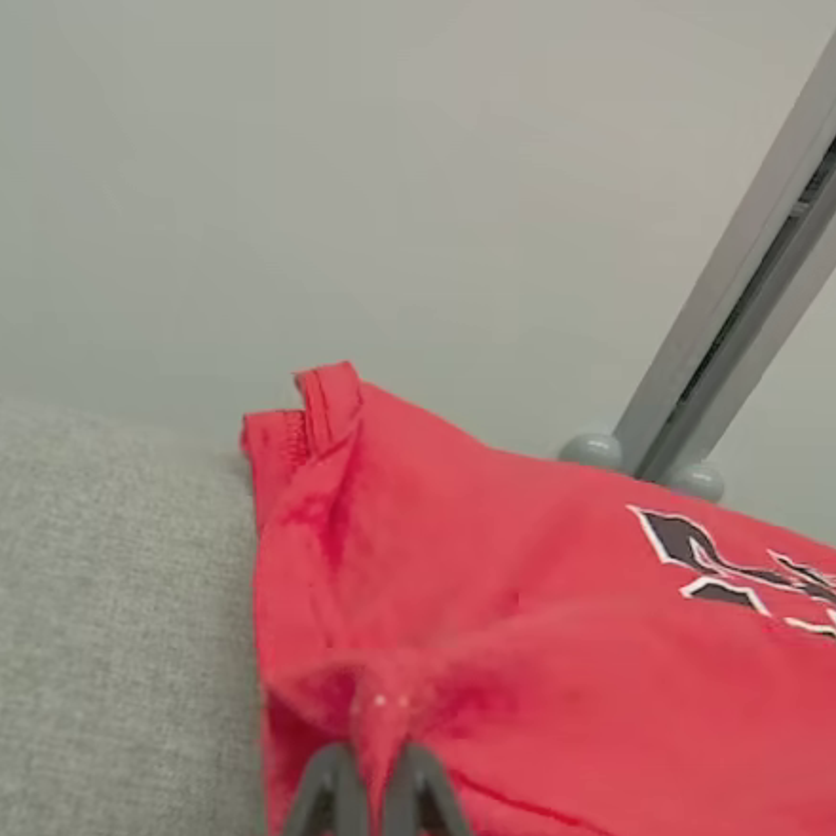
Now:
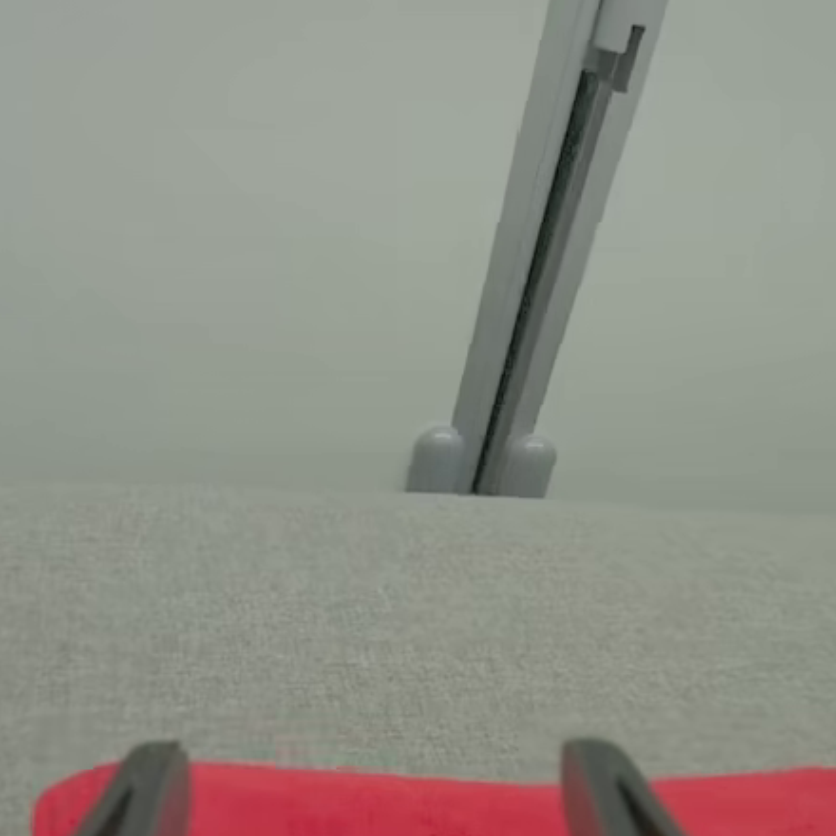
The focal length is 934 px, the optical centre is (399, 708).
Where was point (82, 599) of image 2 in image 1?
[177, 655]
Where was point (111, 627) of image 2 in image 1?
[215, 716]
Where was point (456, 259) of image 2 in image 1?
[675, 242]
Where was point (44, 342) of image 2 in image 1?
[160, 239]
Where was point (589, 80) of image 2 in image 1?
out of view
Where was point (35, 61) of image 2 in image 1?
out of view
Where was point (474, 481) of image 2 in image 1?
hidden
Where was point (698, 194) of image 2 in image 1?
out of view
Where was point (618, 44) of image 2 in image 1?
out of view
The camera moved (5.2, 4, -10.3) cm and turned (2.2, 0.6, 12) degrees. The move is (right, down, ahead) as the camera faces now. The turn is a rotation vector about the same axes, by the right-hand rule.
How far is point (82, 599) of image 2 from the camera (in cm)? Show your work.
In image 1: (177, 655)
Lens distortion: small
Without the rotation = (177, 655) rotated by (-2.2, -0.6, -12) degrees = (164, 739)
Shift in y = 739 - 599 = 140 px
Pixels from centre = 739 - 708 = 31 px
Depth = (focal length * move down - pixels from centre * move ahead) / shift = (934 * 4 - 31 * (-10.3)) / 140 = (3736 - (-319.3)) / 140 = 4055.3 / 140 = 29.0 cm
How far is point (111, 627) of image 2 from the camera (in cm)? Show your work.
In image 1: (215, 716)
Lens distortion: small
Without the rotation = (215, 716) rotated by (-2.2, -0.6, -12) degrees = (214, 791)
Shift in y = 791 - 627 = 164 px
Pixels from centre = 791 - 708 = 83 px
Depth = (focal length * move down - pixels from centre * move ahead) / shift = (934 * 4 - 83 * (-10.3)) / 164 = (3736 - (-854.9)) / 164 = 4590.9 / 164 = 28.0 cm
